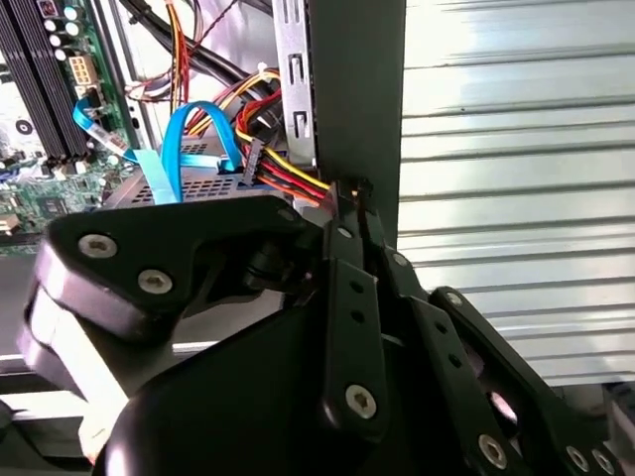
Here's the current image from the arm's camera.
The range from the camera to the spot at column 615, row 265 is 0.424m.
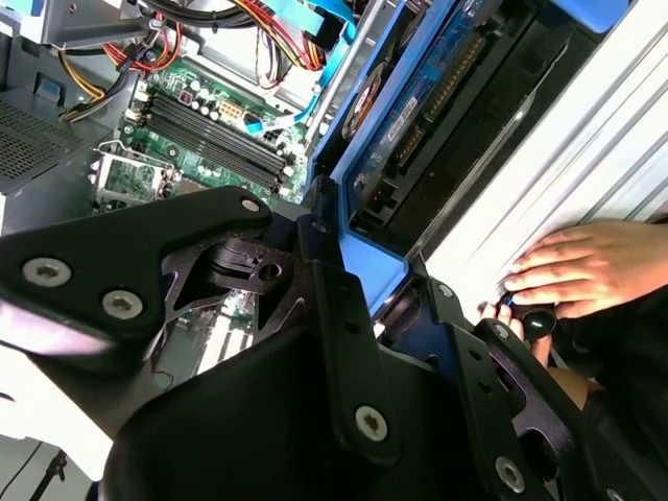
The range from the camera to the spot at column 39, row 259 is 0.066m.
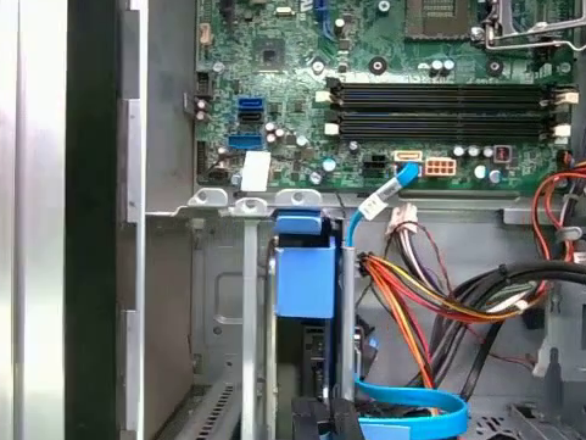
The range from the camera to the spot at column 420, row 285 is 0.254m.
